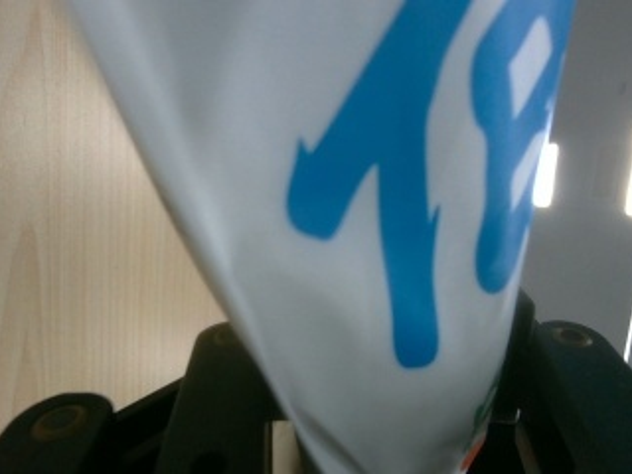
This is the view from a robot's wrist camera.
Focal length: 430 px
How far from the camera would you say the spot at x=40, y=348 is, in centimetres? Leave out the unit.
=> 19
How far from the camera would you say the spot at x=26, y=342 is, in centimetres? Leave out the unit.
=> 19
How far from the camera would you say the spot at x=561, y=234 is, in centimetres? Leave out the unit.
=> 166
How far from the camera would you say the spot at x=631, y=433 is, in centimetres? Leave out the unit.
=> 5
